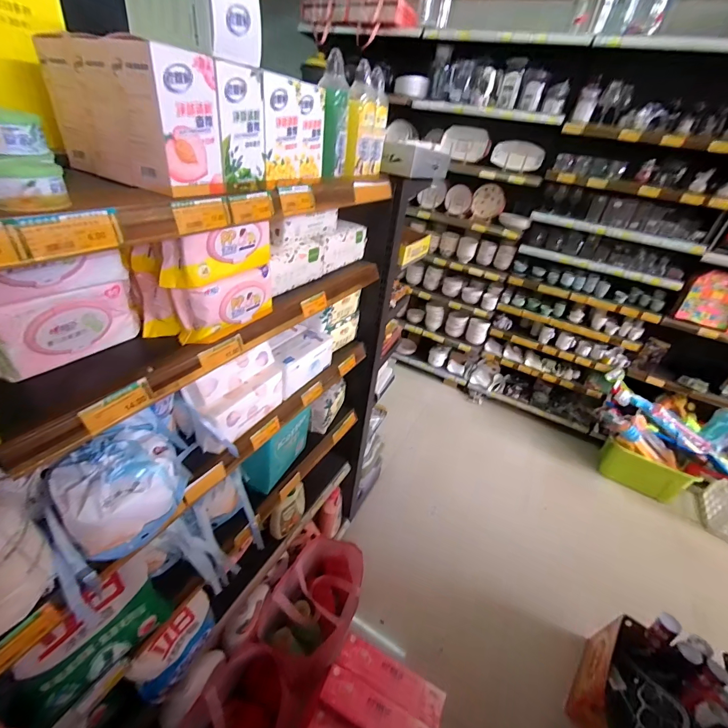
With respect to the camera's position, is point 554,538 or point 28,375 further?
point 554,538

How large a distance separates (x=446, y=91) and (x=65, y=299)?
2366mm

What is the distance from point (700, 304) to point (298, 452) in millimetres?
2251

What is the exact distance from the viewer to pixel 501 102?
76.73 inches

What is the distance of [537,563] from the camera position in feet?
7.256

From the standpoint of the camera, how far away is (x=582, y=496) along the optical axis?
2.286 metres

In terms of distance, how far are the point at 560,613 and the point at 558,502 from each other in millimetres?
626

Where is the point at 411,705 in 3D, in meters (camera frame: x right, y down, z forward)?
(0.109, 0.778, 0.806)

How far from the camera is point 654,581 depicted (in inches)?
71.52

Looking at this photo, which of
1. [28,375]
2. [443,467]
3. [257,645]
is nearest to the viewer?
[28,375]

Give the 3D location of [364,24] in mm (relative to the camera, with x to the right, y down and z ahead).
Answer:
(2, -1968, 2048)

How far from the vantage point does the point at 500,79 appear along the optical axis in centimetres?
192.0

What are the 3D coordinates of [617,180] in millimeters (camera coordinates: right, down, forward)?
(1316, -953, 1836)

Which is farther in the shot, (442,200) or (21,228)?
(442,200)

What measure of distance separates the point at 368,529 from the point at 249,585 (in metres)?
1.397

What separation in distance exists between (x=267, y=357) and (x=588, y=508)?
2365 millimetres

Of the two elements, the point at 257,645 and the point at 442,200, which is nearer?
the point at 257,645

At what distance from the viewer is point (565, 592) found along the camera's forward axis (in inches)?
80.40

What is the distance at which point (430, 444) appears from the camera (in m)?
2.602

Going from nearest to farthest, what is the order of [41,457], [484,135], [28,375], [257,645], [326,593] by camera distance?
1. [41,457]
2. [28,375]
3. [257,645]
4. [326,593]
5. [484,135]

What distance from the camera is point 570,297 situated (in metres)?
2.185

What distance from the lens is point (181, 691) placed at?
896mm

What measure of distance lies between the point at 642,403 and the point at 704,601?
94.7 cm
